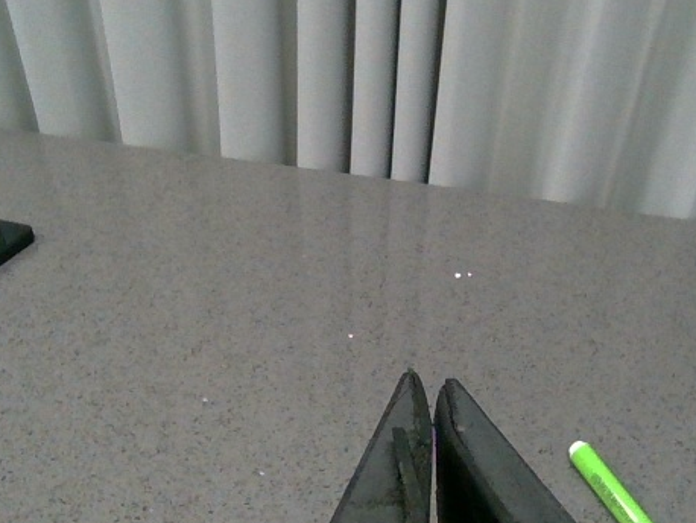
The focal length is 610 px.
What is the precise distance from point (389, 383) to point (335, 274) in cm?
15.0

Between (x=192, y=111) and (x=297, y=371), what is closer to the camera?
(x=297, y=371)

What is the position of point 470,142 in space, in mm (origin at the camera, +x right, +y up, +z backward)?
(141, 137, -694)

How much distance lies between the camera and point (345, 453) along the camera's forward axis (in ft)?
1.249

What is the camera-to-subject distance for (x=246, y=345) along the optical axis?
469 millimetres

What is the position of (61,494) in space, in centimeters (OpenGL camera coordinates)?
(-16.5, -13.5, -35.4)

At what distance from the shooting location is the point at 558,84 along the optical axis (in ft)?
2.112

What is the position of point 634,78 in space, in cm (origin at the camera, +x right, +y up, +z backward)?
(30.6, 19.5, -63.2)

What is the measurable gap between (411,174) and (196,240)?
0.268 meters

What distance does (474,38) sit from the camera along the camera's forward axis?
0.627 m

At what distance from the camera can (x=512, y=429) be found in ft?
1.309

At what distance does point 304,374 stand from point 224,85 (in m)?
0.410

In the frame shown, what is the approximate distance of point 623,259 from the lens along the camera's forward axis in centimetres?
58.8

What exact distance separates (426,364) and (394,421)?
1.239 ft

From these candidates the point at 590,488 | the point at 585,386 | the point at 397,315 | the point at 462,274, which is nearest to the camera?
the point at 590,488

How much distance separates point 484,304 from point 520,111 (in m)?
0.270

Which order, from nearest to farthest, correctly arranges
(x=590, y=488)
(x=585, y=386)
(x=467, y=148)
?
(x=590, y=488)
(x=585, y=386)
(x=467, y=148)

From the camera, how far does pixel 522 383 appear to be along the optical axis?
0.436 m

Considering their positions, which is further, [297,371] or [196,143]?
[196,143]

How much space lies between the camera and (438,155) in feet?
2.307

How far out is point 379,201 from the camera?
0.689 meters

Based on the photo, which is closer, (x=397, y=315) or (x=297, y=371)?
(x=297, y=371)

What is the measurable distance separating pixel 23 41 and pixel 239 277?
1.495 ft
